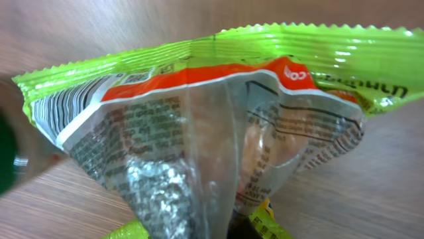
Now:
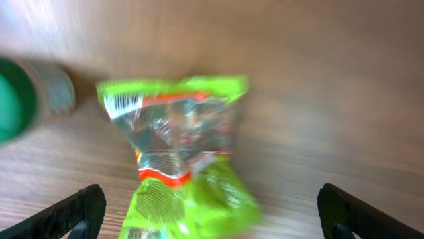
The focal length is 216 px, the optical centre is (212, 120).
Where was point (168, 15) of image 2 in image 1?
[214, 24]
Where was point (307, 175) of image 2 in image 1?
out of view
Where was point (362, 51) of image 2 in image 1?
out of view
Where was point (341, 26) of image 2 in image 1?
out of view
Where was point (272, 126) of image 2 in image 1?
[358, 187]
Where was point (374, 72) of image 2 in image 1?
out of view
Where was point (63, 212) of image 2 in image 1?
on the gripper
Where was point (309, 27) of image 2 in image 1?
out of view
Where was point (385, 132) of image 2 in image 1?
out of view
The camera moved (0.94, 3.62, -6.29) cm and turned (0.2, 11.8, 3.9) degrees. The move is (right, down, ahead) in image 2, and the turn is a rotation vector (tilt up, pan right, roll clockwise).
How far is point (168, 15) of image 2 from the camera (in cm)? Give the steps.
Same point in image 1: (214, 24)
Lens distortion: small
With the camera's turn undone = (214, 24) rotated by (-0.2, -11.8, -3.9) degrees = (162, 24)
Disparity in y = 24 - 15 = 9 px, too small to triangulate
Depth by eye ~ 19.7 cm
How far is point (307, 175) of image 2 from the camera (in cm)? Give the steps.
Same point in image 1: out of view, so can't triangulate
Depth by eye ~ 25.7 cm
